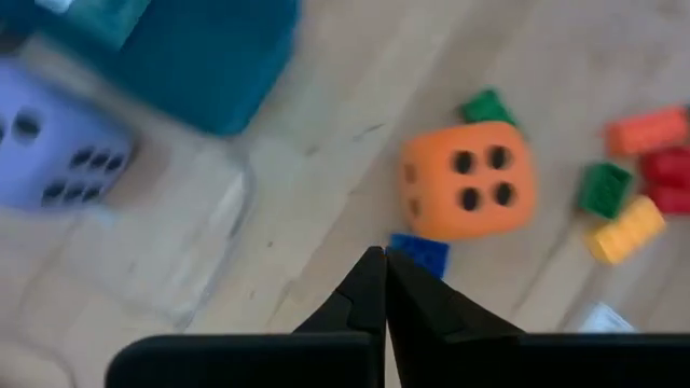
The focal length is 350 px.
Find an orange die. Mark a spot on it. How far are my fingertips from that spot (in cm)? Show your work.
Where the fingertips would meet: pixel (380, 258), depth ≈ 11.0 cm
Orange die: pixel (468, 181), depth ≈ 23.9 cm
Ahead = object depth − fingertip depth = 23.9 − 11.0 = 12.9 cm
Right of the fingertips ≈ 7.3 cm
Down from the fingertips ≈ -3.0 cm
Total distance = √(ahead² + right² + down²) = √(12.9² + 7.3² + (-3.0)²) = 15.1 cm
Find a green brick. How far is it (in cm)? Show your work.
Position in the image: (607, 181)
Opposite edges: (594, 214), (613, 165)
Size in the image = √((613 − 594)² + (214 − 165)²) = 53 px
True size ≈ 4.8 cm
Depth = focal length × true size / size in the image = 350 × 4.8 / 53 = 31.7 cm
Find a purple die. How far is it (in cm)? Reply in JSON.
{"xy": [66, 144], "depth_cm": 21.8}
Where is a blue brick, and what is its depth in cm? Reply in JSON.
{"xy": [427, 251], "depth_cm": 29.7}
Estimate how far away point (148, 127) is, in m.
0.297
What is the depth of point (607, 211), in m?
0.312
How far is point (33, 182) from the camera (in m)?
0.214
